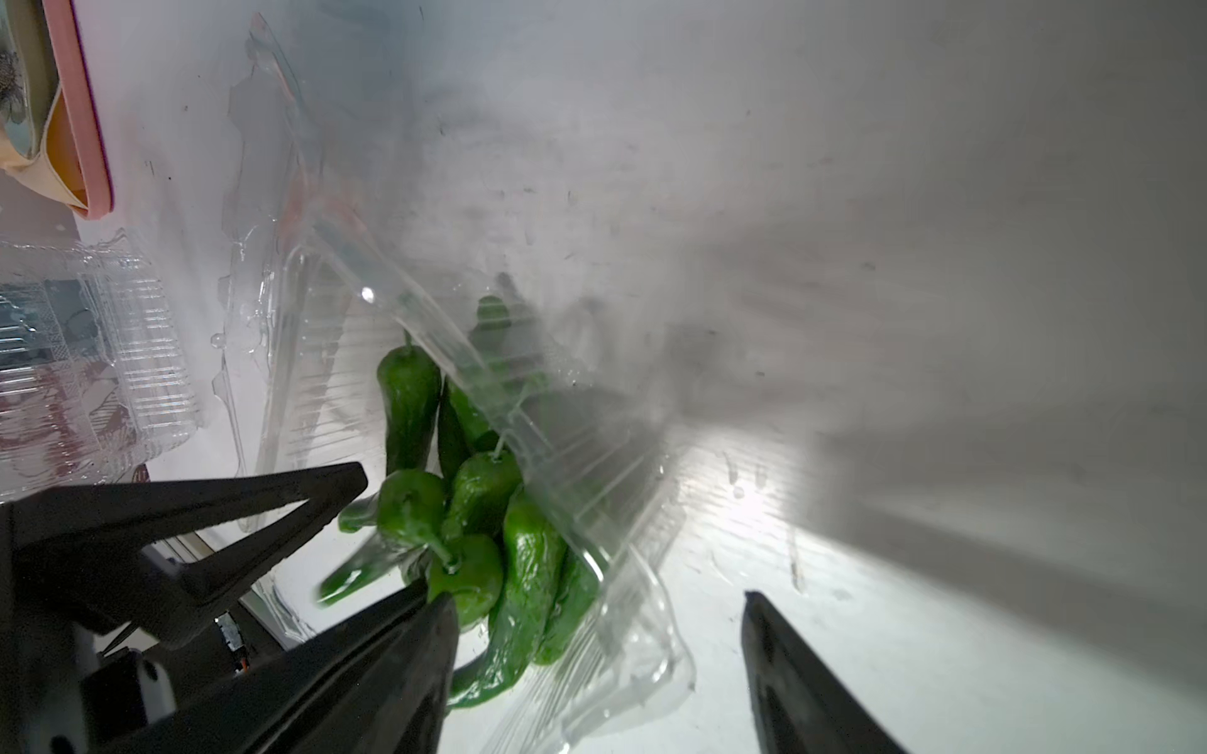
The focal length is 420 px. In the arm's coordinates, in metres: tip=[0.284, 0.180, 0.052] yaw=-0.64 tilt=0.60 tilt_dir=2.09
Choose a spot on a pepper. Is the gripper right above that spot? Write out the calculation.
Pepper: at (534, 543)
Where the gripper would land: (677, 521)
Gap right in the image ~ -0.025 m
Gap up in the image ~ 0.004 m
Image right, in the arm's axes = (cos(yaw), sin(yaw)) = (cos(-0.64), sin(-0.64)) = (0.802, -0.597)
Image up, in the arm's axes = (-sin(yaw), cos(yaw)) = (0.597, 0.802)
Move = gap right * image right + gap up * image up = -0.025 * (0.802, -0.597) + 0.004 * (0.597, 0.802) = (-0.018, 0.018) m
Goal = tip + move = (0.284, 0.180) + (-0.018, 0.018) = (0.266, 0.198) m
Length of the move = sqrt((-0.018)**2 + 0.018**2) = 0.025 m
Lined up (within 0.02 m)? 0.025 >= 0.02, so no
